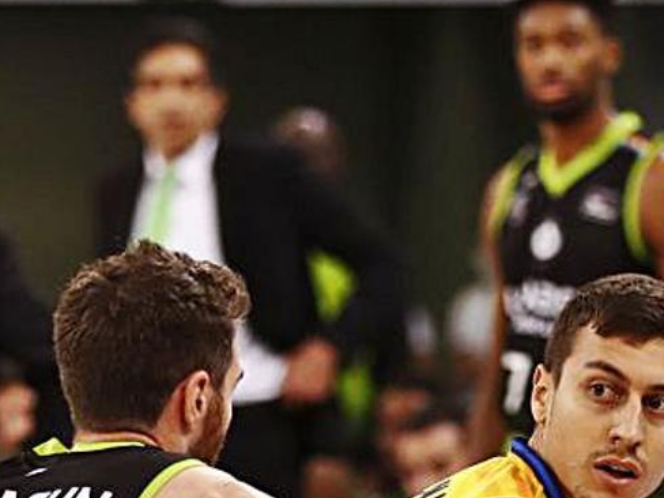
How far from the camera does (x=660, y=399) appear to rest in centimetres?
864

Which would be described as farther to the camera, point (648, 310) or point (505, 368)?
point (505, 368)

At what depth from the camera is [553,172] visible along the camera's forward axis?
1403 cm

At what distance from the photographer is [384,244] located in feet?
53.5

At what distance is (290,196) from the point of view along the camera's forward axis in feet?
52.6

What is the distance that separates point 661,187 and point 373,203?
431 inches

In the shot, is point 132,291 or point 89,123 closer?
point 132,291

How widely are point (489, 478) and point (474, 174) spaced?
51.1 feet

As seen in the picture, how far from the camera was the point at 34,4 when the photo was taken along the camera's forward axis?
23.9 meters

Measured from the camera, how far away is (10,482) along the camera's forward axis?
8.35 meters

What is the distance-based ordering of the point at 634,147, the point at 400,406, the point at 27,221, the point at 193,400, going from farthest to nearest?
the point at 27,221
the point at 400,406
the point at 634,147
the point at 193,400

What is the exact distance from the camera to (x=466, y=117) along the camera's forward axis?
24.4 m

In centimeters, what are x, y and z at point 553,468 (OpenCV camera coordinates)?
(30, 30, 858)

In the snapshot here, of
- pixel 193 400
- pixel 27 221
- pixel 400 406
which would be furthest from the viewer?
pixel 27 221

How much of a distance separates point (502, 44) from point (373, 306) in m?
7.92

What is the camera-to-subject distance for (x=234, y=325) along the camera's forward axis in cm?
855

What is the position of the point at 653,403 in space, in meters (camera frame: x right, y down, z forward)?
(0.44, 0.21, 8.63)

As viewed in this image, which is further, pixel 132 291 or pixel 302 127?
pixel 302 127

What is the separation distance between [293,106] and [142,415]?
1594 cm

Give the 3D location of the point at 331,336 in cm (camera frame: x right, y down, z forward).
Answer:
(0, 22, 1605)

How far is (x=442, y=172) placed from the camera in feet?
80.0

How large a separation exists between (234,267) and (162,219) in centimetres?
22

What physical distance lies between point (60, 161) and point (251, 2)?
0.98m
